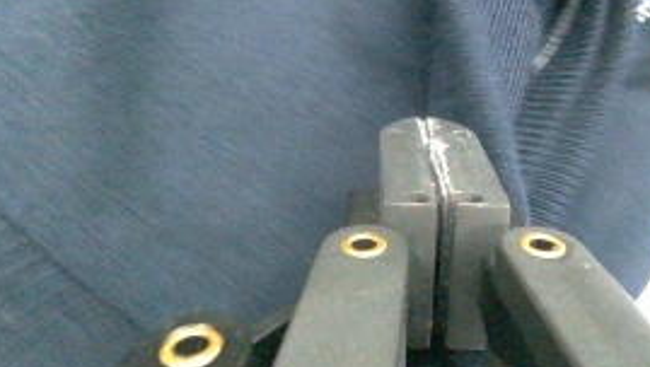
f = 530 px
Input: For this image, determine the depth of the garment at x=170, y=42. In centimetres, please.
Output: 13.6 centimetres
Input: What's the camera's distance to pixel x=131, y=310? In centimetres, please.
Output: 11.6 centimetres
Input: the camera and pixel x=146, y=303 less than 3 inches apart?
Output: No
